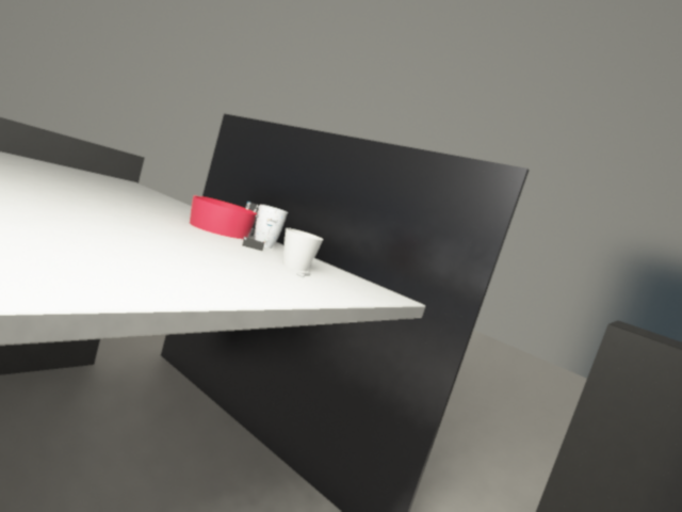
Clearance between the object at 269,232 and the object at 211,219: 14 mm
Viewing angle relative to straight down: 83 deg
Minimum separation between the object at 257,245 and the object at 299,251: 85 mm
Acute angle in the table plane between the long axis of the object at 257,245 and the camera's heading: 75 deg
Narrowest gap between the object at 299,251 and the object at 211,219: 186 mm
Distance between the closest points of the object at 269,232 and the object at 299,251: 127 mm
